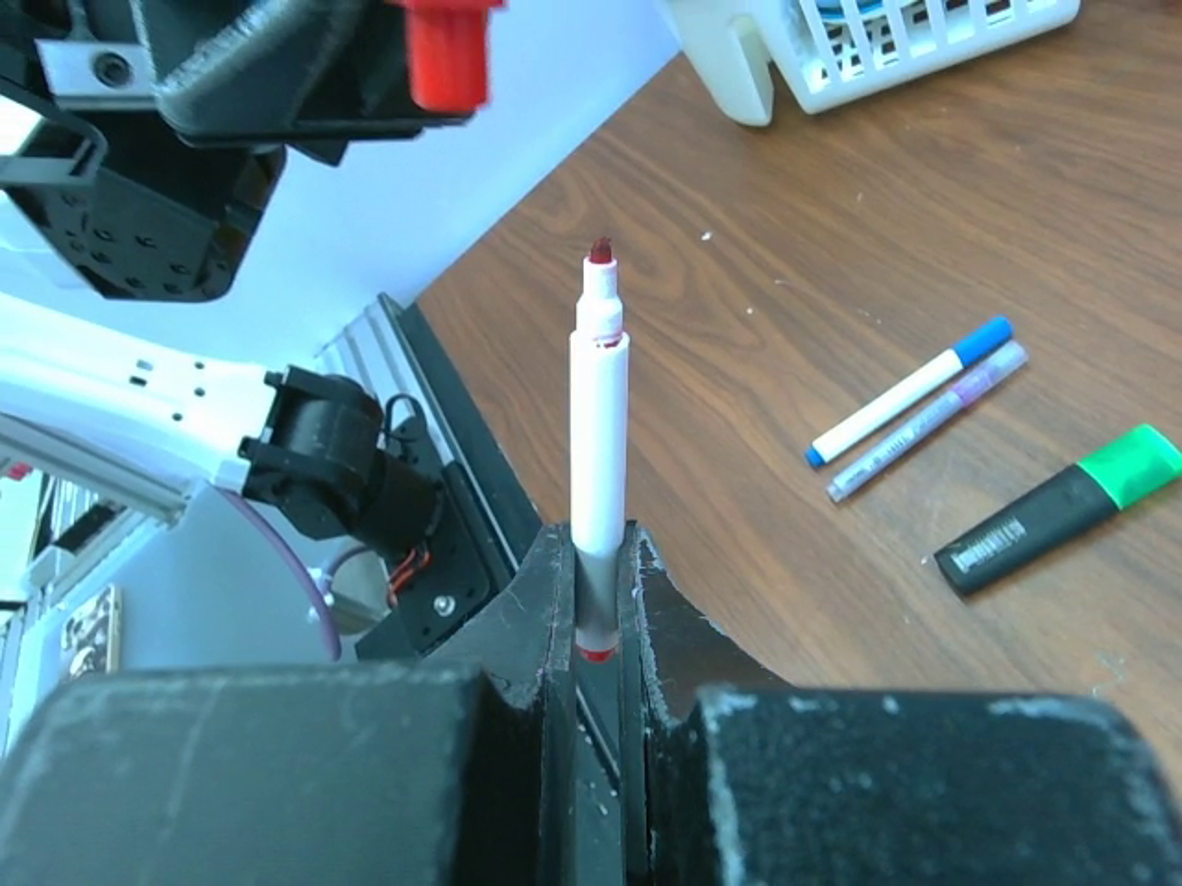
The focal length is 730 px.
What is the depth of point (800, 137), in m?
0.530
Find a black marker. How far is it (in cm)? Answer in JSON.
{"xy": [1138, 462], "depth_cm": 30.4}
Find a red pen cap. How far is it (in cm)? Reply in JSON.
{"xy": [446, 28], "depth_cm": 7.8}
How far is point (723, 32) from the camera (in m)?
0.470
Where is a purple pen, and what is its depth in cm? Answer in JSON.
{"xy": [1007, 359], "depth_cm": 36.2}
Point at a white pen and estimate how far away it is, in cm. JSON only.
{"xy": [597, 340], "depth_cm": 10.9}
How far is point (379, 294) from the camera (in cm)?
73.2
